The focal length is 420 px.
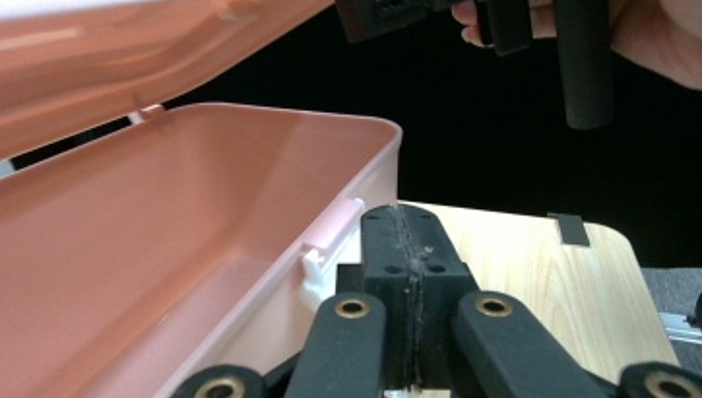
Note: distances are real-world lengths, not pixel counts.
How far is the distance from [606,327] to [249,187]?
10.26 inches

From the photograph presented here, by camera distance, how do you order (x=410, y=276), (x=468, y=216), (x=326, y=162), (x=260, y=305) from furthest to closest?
(x=468, y=216) → (x=326, y=162) → (x=260, y=305) → (x=410, y=276)

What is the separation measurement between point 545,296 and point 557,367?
0.27 meters

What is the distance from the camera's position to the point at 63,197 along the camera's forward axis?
219 mm

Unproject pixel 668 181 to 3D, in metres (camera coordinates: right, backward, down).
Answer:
(0.561, -0.723, -0.031)

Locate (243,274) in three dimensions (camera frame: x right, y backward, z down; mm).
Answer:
(-84, -331, 59)

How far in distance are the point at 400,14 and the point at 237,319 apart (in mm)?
150

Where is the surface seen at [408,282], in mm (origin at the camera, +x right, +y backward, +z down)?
(10, -76, 15)

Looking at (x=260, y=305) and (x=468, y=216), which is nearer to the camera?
(x=260, y=305)

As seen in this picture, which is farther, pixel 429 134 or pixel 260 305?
pixel 429 134

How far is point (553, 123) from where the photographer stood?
0.73m

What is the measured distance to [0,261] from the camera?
7.71 inches

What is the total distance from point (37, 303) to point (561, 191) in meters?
0.80

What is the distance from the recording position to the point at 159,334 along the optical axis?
0.28 meters

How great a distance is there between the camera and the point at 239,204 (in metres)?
0.32

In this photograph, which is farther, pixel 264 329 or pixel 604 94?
pixel 604 94

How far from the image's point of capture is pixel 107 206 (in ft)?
0.80

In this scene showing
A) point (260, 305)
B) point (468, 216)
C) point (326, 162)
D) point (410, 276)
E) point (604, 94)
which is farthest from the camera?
point (468, 216)

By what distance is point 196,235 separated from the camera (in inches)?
12.24

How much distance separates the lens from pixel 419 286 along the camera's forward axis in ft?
0.25

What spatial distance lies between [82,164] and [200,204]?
0.307 feet

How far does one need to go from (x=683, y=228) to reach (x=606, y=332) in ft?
2.17

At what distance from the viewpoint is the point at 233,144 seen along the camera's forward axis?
29.4 cm
